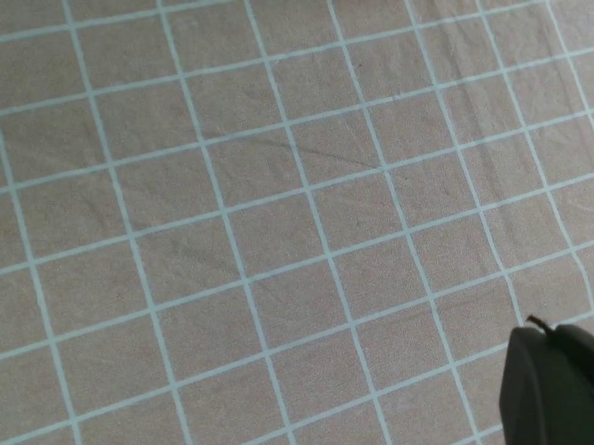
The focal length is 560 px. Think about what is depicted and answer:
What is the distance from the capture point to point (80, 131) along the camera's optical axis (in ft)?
1.000

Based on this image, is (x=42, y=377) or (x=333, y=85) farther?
(x=333, y=85)

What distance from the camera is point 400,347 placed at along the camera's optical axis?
0.307 metres

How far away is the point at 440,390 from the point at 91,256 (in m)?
0.199

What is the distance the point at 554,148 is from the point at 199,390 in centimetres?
26.3

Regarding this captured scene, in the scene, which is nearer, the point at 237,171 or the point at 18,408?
the point at 18,408

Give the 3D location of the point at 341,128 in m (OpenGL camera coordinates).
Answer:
(0.026, 0.056, -0.332)

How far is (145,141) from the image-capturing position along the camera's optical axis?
310 mm

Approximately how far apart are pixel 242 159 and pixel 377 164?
80 millimetres

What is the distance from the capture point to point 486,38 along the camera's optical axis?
0.365 metres

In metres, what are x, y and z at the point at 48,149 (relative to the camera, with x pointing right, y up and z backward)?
(-0.129, 0.038, -0.300)

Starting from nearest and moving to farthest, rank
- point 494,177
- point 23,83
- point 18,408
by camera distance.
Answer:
point 18,408 < point 23,83 < point 494,177

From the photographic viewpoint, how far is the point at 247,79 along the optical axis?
328 mm

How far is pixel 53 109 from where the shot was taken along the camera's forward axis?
305mm

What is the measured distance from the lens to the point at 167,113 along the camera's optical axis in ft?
1.034

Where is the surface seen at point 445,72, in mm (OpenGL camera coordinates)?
(94, 96, -354)

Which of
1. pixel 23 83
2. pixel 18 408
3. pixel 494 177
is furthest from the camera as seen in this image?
pixel 494 177

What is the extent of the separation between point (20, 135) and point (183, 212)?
91 mm

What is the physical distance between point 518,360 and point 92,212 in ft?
0.803

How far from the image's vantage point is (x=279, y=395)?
11.45 inches

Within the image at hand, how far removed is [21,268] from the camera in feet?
0.934
